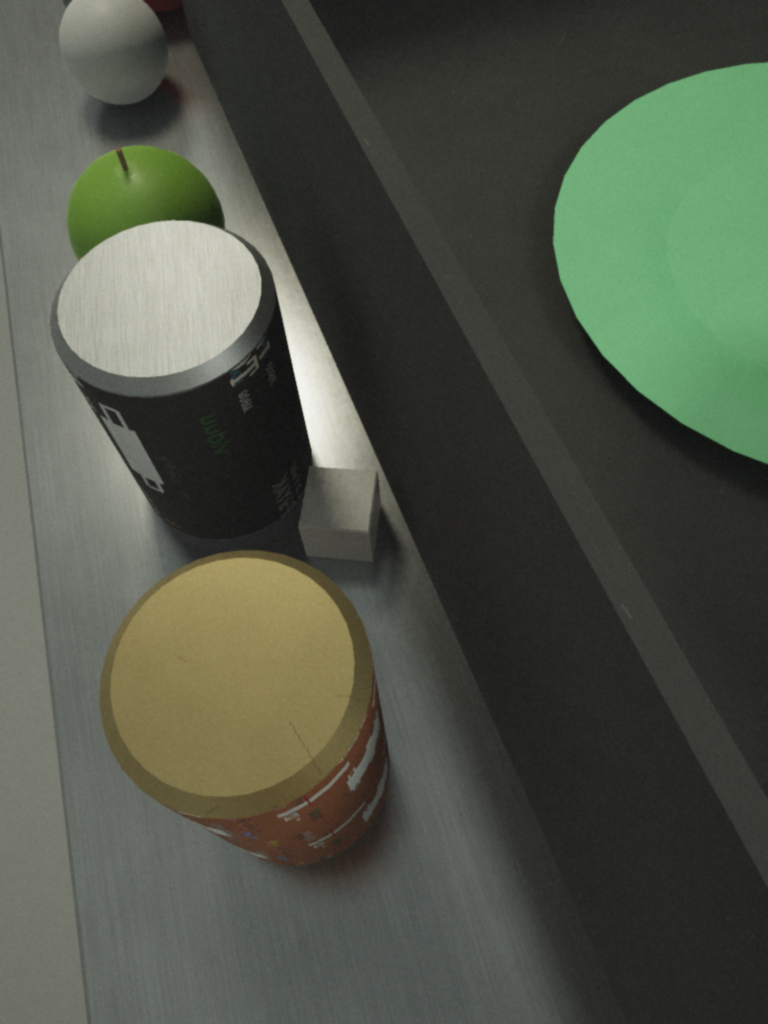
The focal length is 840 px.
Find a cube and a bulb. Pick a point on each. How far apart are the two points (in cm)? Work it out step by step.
Cube: pixel (340, 513), depth ≈ 32.3 cm
Bulb: pixel (114, 48), depth ≈ 44.1 cm
Offset in the image plane ≈ 27.5 cm
Depth offset = 44.1 - 32.3 = 11.8 cm
Distance = √(offset in the image plane² + depth offset²) = √(27.5² + 11.8²) = 29.9 cm
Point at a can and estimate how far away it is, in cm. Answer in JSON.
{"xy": [189, 374], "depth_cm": 25.6}
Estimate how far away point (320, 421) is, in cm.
37.7
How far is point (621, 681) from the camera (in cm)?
16.0
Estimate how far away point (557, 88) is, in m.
0.472
